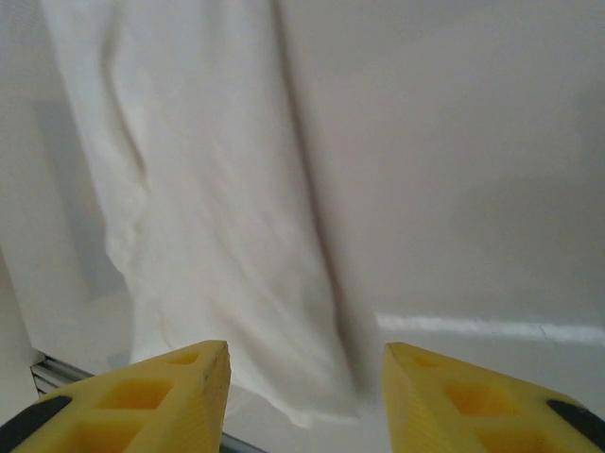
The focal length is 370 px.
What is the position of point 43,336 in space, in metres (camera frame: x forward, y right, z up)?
(0.570, -0.400, -0.171)

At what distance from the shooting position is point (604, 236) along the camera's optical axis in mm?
109

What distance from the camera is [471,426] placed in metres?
0.058

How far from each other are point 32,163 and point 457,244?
468mm

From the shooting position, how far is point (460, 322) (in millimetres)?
142

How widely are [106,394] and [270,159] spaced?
0.448 feet

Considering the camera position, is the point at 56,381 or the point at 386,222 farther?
the point at 56,381

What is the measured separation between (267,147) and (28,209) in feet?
1.430

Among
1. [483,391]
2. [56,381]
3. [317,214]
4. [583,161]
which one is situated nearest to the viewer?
[483,391]

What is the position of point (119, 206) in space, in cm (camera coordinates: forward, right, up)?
(29.8, -14.6, 1.6)

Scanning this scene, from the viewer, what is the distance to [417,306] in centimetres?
15.2

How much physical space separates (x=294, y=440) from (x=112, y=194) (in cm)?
23.0

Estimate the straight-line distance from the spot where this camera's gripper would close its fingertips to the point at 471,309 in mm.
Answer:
77

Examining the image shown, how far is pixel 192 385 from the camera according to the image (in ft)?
0.226

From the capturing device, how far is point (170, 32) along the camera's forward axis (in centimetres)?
21.1

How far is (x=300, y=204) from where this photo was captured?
17.9 cm

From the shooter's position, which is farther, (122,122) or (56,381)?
(56,381)

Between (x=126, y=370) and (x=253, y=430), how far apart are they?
20.8cm

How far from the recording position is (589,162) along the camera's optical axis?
0.107 m

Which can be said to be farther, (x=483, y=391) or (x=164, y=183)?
(x=164, y=183)

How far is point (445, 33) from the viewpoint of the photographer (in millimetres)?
123

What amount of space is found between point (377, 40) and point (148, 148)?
175mm

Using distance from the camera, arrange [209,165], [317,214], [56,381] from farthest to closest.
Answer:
[56,381], [209,165], [317,214]

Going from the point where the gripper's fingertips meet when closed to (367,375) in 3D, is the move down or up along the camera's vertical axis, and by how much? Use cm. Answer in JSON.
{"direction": "down", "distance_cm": 3.8}

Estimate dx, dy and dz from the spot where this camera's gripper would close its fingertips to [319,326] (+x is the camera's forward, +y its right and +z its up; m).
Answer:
(0.094, 0.008, -0.017)

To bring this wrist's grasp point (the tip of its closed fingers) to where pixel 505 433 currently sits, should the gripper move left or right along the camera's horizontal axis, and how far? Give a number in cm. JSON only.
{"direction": "right", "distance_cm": 3.1}

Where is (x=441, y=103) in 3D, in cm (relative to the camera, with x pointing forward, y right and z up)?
(12.9, 4.9, 4.3)
